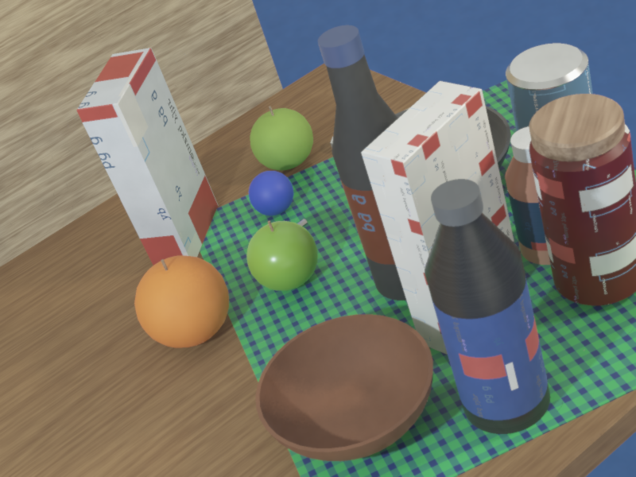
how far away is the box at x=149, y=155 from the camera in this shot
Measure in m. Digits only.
0.906
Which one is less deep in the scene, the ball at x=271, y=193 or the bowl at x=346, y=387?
bowl
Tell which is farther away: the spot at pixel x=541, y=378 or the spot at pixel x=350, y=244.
spot at pixel x=350, y=244
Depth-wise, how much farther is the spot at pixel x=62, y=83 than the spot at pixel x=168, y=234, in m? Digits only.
0.284
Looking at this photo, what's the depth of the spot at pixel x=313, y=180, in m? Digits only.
1.024
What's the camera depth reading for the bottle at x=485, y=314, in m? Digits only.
0.648
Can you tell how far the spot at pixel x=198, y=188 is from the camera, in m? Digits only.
0.996
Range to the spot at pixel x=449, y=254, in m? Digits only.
0.639
